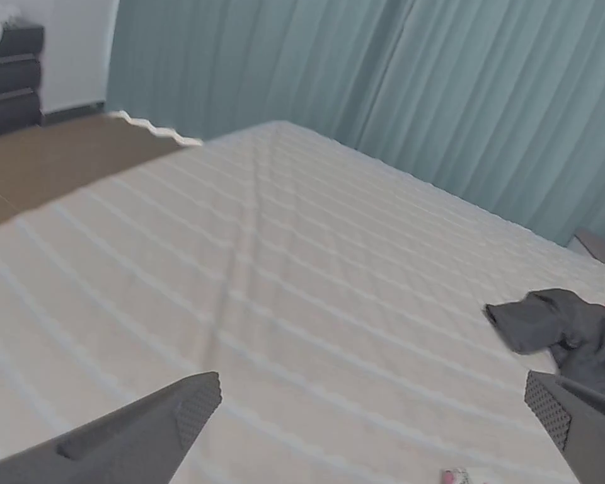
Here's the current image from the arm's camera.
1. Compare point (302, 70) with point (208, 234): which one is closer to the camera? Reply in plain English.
Point (208, 234) is nearer.
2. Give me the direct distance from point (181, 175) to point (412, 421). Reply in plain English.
I'd say 709 mm.
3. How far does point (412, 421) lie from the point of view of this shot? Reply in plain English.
The depth is 404 mm.
